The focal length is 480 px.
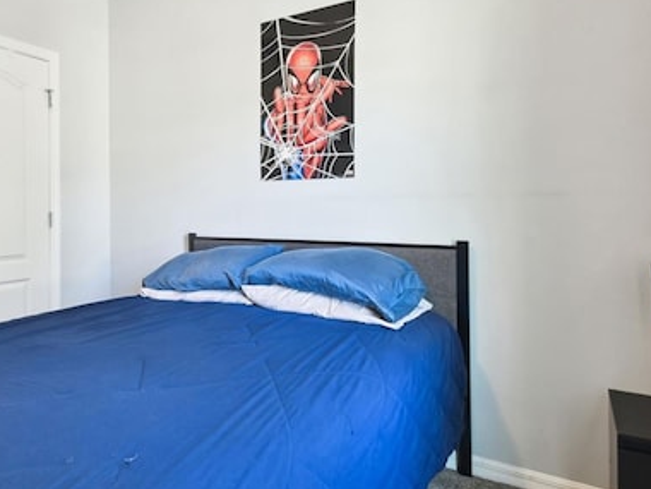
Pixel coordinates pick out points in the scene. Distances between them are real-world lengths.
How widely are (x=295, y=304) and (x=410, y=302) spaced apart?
0.48 metres

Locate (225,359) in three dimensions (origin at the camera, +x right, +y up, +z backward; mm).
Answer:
(-307, -339, -1451)

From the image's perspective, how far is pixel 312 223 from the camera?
8.44 ft

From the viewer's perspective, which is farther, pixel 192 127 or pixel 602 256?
pixel 192 127

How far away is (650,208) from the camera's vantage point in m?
1.89

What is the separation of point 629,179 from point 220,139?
204 centimetres

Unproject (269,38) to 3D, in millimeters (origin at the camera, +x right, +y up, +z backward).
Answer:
(-321, 1167, -2607)

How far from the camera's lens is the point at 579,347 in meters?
2.05

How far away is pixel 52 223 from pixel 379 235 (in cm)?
213

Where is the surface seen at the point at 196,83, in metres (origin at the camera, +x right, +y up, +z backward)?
(-0.82, 1.02, -2.89)

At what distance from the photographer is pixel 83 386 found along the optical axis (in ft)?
3.96

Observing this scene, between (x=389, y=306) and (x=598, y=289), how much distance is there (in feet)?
2.73

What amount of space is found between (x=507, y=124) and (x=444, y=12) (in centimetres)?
60

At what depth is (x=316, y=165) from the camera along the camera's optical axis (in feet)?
8.30

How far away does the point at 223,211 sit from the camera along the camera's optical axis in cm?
285

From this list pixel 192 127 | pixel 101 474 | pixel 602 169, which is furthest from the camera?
pixel 192 127

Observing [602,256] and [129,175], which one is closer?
[602,256]

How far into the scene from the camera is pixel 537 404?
214cm

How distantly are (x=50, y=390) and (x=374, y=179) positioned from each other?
1.67 meters

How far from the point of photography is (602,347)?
2.01 meters

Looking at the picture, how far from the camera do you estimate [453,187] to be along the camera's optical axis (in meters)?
2.21

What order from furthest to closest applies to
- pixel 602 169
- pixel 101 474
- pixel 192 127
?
1. pixel 192 127
2. pixel 602 169
3. pixel 101 474

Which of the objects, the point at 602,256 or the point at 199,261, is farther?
the point at 199,261
